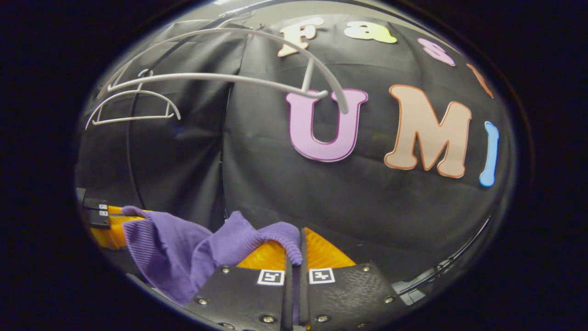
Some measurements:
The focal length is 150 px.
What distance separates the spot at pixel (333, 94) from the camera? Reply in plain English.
The distance between the camera and the spot at pixel (333, 94) comes out to 43.5cm.
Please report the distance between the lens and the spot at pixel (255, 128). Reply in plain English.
The spot at pixel (255, 128) appears at a camera distance of 60.6cm.
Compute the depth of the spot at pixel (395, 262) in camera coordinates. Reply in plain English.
In this image, the depth of the spot at pixel (395, 262) is roughly 39.4cm.
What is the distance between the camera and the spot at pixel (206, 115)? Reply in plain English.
Measured from the camera, the spot at pixel (206, 115) is 56.6cm away.
